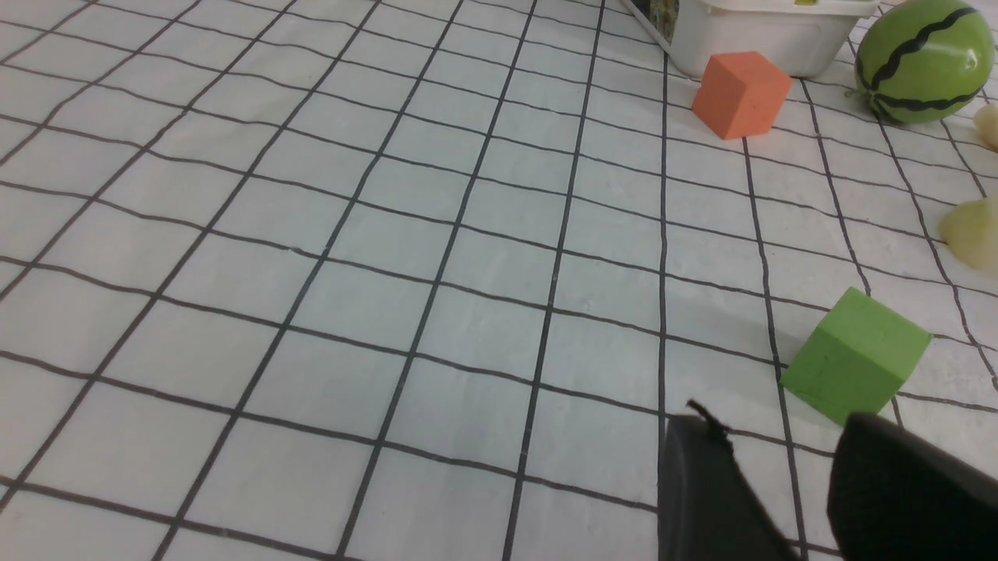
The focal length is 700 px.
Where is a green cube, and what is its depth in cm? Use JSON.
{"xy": [853, 358], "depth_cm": 25.7}
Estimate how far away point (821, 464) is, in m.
0.26
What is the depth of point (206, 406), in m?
0.23
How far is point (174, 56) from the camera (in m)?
0.38
